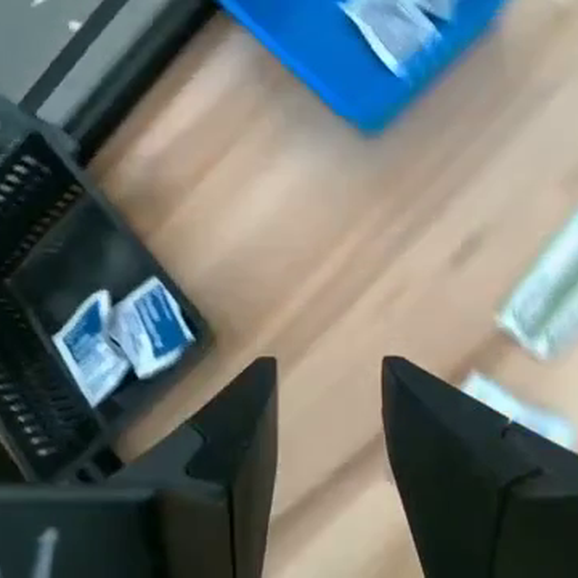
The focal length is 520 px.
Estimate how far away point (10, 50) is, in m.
1.49
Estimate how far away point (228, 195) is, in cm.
28.7
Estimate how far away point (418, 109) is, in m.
0.26
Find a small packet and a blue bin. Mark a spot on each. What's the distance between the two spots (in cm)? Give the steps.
Small packet: pixel (93, 358), depth ~ 28.8 cm
Blue bin: pixel (304, 29), depth ~ 28.3 cm
Difference across the image ~ 21.5 cm
Depth difference = 28.8 - 28.3 = 0.5 cm
Total distance = sqrt(difference across the image**2 + depth difference**2) = sqrt(21.5**2 + 0.5**2) = 21.5 cm
